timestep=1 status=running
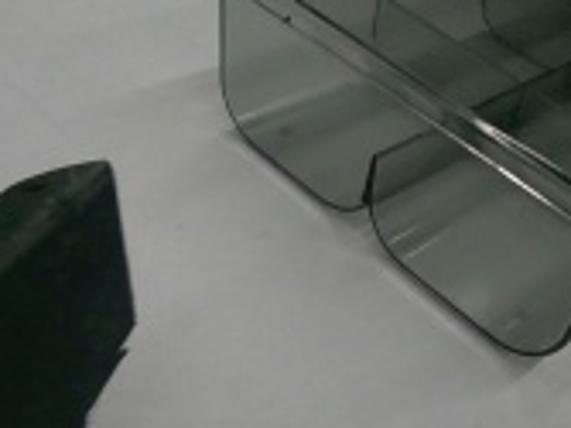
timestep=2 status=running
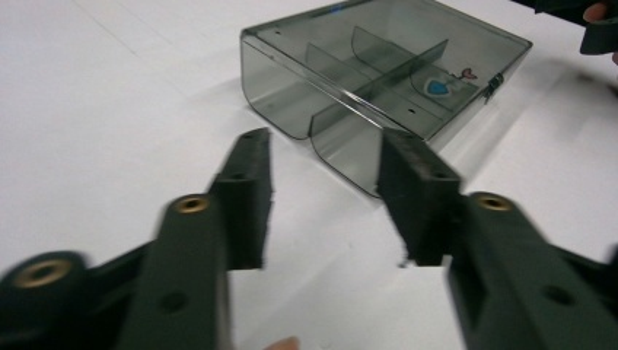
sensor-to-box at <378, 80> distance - 0.214 m
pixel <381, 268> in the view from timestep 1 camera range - 0.185 m
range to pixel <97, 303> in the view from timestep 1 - 0.094 m
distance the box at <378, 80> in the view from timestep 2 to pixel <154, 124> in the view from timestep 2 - 0.146 m
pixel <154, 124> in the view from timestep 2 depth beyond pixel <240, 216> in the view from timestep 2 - 0.108 m
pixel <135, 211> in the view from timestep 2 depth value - 0.149 m
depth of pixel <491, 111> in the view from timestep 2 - 0.259 m
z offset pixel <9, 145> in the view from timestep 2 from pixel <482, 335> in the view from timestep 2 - 0.100 m
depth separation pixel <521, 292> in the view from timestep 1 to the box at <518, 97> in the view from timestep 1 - 0.048 m
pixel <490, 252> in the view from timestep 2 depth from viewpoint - 0.062 m
